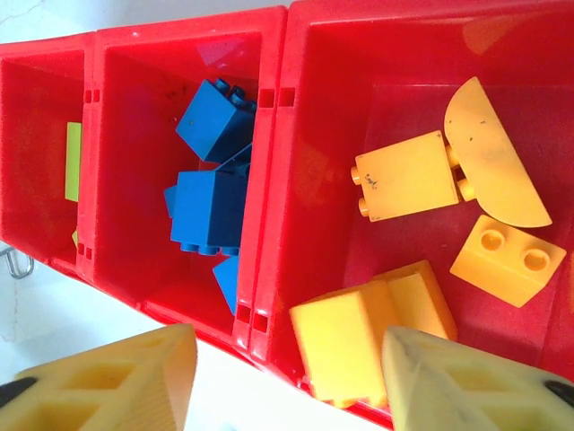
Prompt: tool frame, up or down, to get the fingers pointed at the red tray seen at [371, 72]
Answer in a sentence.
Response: To aim directly at the red tray seen at [371, 72], the end effector must shift, in its own frame, up.

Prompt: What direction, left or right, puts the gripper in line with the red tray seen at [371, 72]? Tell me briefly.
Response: From what I can see, right.

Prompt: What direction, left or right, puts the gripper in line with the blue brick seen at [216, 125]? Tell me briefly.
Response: From what I can see, left.

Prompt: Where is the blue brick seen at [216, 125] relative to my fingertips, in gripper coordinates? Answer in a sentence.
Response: Move 1.7 inches to the left, 1.1 inches up and 5.4 inches forward.

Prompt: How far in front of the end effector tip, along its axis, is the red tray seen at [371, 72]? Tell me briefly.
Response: 4.3 inches or so.

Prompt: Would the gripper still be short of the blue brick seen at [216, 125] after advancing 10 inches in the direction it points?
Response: No.

